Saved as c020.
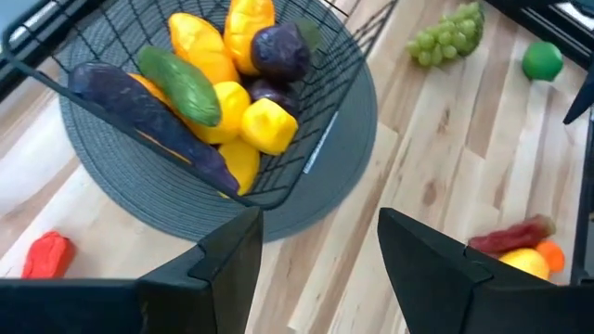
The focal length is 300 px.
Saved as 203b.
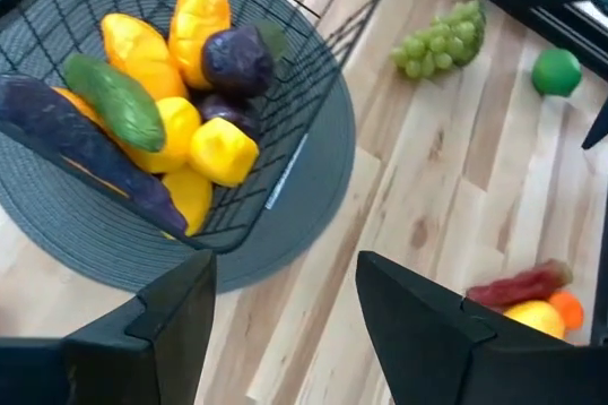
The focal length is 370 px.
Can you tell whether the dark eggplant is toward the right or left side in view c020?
Left
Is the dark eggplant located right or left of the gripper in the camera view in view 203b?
Left
